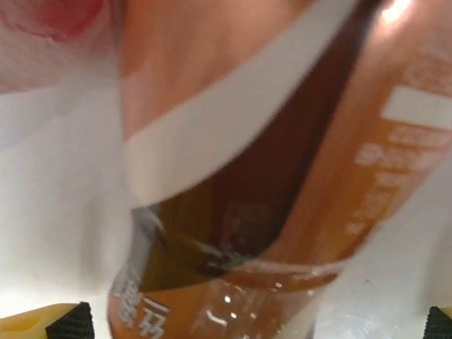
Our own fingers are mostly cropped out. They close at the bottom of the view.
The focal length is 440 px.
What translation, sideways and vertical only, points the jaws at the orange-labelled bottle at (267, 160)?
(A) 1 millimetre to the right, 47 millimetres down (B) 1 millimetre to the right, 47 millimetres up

(B)

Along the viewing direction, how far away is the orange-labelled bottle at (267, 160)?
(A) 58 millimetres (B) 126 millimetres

(A)

